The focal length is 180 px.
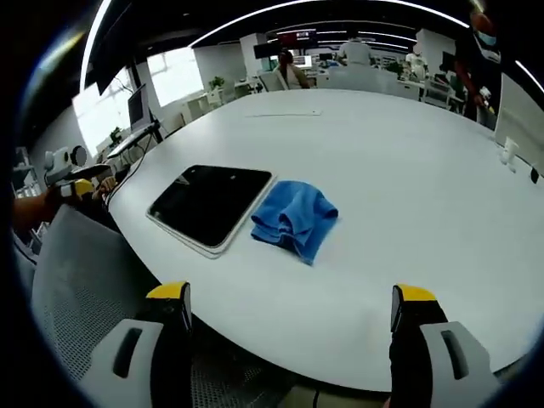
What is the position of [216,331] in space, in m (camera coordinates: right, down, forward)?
(-0.061, 0.117, 0.130)

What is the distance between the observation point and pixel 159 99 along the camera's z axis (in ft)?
9.993

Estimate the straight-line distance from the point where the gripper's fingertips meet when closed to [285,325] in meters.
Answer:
0.049

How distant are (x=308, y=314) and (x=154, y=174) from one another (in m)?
0.514

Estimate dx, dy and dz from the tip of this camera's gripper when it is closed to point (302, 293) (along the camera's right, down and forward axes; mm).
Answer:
(9, 26, 24)

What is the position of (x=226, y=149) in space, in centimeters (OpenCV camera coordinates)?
(-13.5, -14.3, 41.4)

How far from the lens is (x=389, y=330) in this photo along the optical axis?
0.107 meters

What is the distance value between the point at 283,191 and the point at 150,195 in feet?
1.032

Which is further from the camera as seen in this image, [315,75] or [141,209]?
[315,75]

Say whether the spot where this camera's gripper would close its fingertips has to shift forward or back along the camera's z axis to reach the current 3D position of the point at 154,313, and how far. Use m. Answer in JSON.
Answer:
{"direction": "back", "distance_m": 0.069}

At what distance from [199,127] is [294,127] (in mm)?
473

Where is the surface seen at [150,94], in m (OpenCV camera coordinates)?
(-3.102, -2.670, 2.781)

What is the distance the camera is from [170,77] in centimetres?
297.0

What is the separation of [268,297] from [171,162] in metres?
0.476

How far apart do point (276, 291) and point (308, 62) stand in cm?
329.6

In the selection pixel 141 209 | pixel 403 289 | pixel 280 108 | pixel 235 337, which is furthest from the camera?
pixel 280 108

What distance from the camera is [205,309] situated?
148 mm

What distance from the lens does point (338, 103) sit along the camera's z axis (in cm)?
62.9

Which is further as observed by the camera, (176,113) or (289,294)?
(176,113)

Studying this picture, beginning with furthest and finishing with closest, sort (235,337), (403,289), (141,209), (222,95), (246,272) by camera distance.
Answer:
(222,95) → (141,209) → (246,272) → (235,337) → (403,289)

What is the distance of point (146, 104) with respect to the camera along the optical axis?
0.620 metres

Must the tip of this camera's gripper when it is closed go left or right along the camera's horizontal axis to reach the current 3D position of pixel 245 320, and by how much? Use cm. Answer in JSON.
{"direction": "left", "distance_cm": 4.4}

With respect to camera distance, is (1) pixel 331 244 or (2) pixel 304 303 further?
(1) pixel 331 244

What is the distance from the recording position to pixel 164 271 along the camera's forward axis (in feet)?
0.607

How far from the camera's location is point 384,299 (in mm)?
130

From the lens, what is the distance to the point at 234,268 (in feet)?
0.595

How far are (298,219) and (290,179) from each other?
0.115m
